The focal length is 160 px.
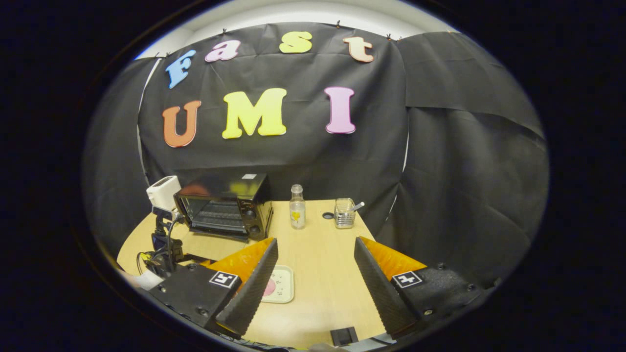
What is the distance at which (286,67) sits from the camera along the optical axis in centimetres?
64.4

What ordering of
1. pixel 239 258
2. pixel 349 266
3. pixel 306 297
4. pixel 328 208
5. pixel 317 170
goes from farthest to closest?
1. pixel 317 170
2. pixel 328 208
3. pixel 349 266
4. pixel 306 297
5. pixel 239 258

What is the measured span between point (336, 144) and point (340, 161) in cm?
11.1

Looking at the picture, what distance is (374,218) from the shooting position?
3.389 ft

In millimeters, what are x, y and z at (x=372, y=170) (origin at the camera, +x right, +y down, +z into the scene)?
(355, -67, 889)

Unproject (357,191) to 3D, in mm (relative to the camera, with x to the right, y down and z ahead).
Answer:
(271, 82, 931)

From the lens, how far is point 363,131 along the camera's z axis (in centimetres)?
80.8

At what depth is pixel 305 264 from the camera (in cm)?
41.2

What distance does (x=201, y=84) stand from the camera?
56.9 centimetres

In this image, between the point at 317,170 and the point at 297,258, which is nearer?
the point at 297,258

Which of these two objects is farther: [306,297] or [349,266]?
[349,266]

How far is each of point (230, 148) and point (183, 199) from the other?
16.58 inches

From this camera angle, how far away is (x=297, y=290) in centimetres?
31.6

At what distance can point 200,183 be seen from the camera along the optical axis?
1.742 feet

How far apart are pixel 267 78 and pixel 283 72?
0.098m

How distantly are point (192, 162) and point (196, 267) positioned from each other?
921mm

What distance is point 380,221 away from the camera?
105.2 centimetres

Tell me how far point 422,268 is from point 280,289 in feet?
1.309

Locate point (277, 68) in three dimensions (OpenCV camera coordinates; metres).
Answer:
(-0.201, -0.707, 0.638)

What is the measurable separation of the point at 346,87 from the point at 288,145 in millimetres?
502

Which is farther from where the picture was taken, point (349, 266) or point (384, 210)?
point (384, 210)

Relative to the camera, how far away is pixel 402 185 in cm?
90.5

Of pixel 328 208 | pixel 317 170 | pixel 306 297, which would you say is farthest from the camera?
pixel 317 170
